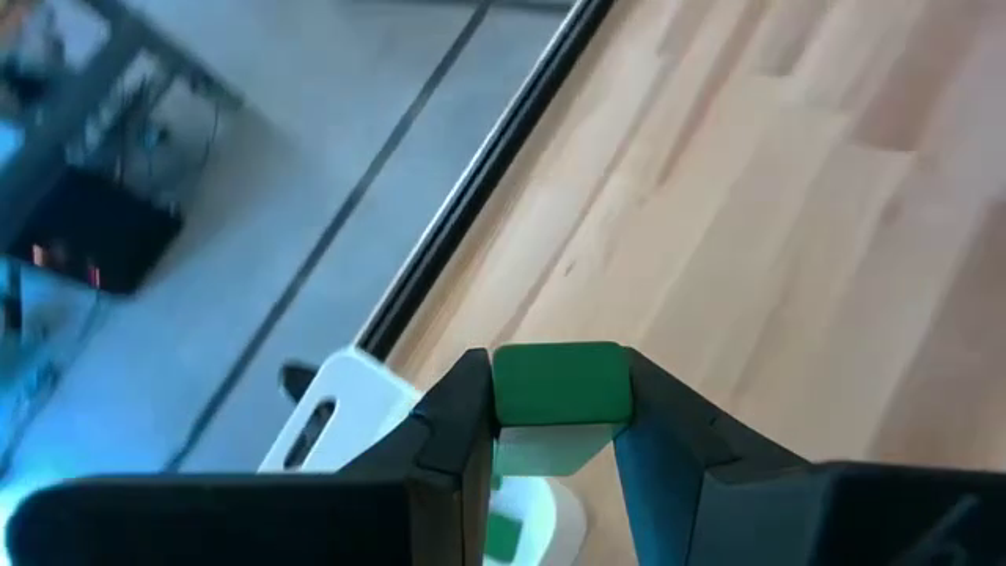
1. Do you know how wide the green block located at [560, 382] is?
Around 13 millimeters.
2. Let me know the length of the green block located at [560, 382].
Around 24 millimeters.
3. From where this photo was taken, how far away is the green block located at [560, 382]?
Around 88 millimeters.
